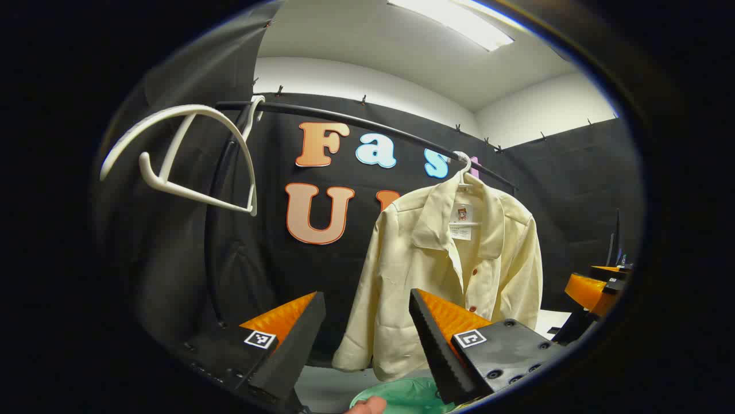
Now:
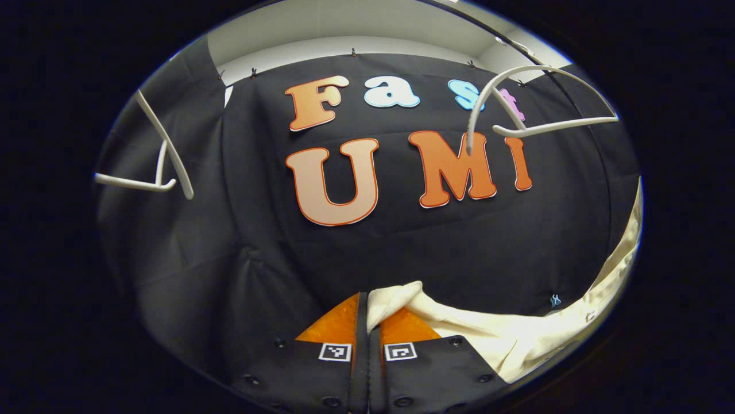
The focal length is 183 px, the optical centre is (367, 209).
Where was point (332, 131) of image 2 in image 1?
[325, 174]
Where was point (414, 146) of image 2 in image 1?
[378, 201]
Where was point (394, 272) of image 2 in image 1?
[338, 284]
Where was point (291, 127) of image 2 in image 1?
[297, 162]
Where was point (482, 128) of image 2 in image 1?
hidden
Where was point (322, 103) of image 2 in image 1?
[324, 148]
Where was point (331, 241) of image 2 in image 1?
[301, 253]
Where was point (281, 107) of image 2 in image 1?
[293, 138]
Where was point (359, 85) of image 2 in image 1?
[356, 138]
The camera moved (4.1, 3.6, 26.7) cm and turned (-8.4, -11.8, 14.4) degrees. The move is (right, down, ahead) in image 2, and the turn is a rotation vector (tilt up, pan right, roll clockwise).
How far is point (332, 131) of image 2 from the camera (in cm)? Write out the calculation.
Match in image 1: (325, 174)
Lens distortion: too large to triangulate
Depth by eye ≈ 61.3 cm
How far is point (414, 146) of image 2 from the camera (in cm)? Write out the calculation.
Match in image 1: (378, 201)
Lens distortion: too large to triangulate
Depth by eye ≈ 61.1 cm
